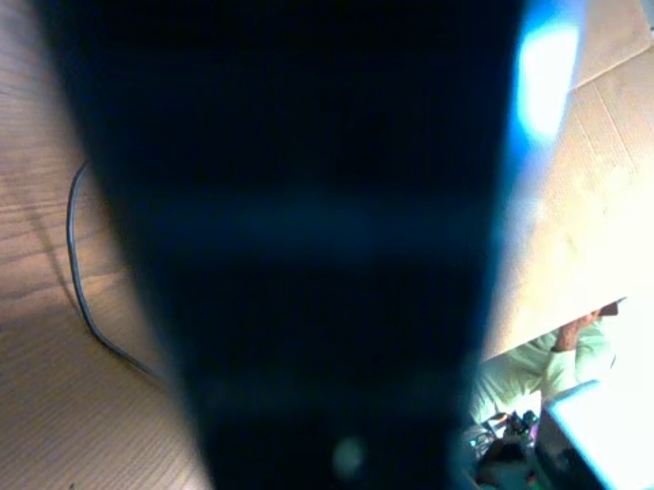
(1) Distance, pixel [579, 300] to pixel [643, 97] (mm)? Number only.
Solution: 386
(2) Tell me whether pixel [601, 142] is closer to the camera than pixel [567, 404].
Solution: no
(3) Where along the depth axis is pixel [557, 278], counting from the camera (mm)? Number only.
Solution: 812
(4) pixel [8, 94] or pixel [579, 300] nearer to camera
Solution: pixel [8, 94]
